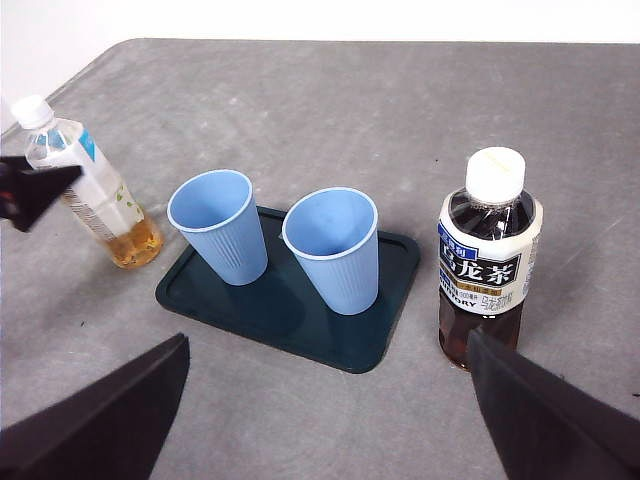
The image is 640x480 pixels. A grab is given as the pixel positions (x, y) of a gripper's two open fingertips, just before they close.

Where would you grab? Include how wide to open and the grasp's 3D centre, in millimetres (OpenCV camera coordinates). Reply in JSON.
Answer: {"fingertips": [[286, 255], [383, 227]], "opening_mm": 90, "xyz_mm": [6, 3, 403]}

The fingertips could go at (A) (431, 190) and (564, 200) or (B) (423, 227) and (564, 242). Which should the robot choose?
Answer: A

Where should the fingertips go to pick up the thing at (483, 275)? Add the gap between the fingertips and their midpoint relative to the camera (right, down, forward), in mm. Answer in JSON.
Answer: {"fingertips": [[429, 189], [558, 232]], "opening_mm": 78, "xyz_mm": [96, -17, 268]}

